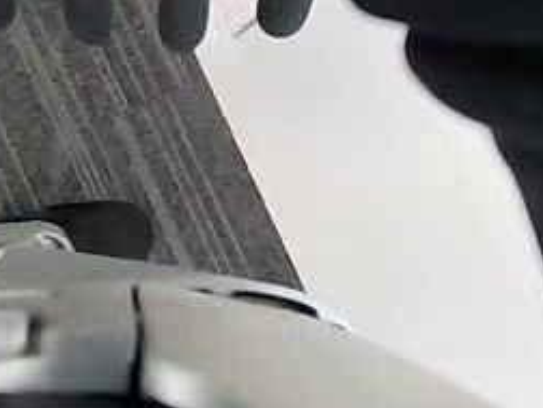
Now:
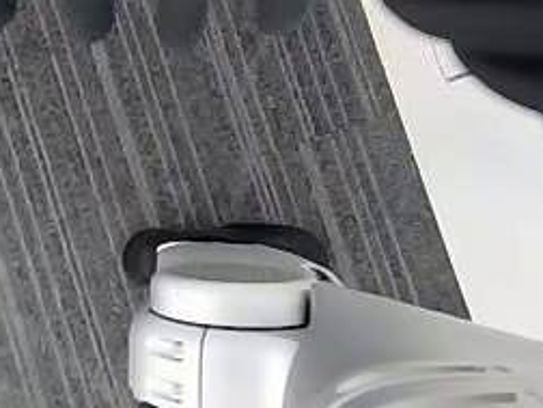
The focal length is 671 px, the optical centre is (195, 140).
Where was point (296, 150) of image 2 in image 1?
[111, 124]
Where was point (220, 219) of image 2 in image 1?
[41, 202]
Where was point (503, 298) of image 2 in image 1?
[313, 239]
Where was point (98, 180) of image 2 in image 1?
out of view
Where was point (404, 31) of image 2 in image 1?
out of view
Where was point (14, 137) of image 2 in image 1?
out of view
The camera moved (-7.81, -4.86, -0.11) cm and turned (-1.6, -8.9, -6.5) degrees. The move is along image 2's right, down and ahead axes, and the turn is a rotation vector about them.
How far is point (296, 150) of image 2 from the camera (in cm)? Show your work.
Match in image 1: (111, 124)
Lens distortion: small
Without the rotation = (111, 124) rotated by (1.6, 8.9, 6.5) degrees = (219, 102)
Parallax in x = 219 - 296 = -77 px
Pixels from centre = 219 - 195 = 24 px
Depth = (focal length * move right - pixels from centre * move ahead) / parallax = (671 * (-7.81) - 24 * (-0.11)) / (-77) = (-5240.51 - (-2.64)) / (-77) = -5237.87 / (-77) = 68.0 cm
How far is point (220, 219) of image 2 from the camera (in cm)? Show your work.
Match in image 1: (41, 202)
Lens distortion: small
Without the rotation = (41, 202) rotated by (1.6, 8.9, 6.5) degrees = (143, 170)
Parallax in x = 143 - 220 = -77 px
Pixels from centre = 143 - 195 = -52 px
Depth = (focal length * move right - pixels from centre * move ahead) / parallax = (671 * (-7.81) - (-52) * (-0.11)) / (-77) = (-5240.51 - 5.72) / (-77) = -5246.23 / (-77) = 68.1 cm
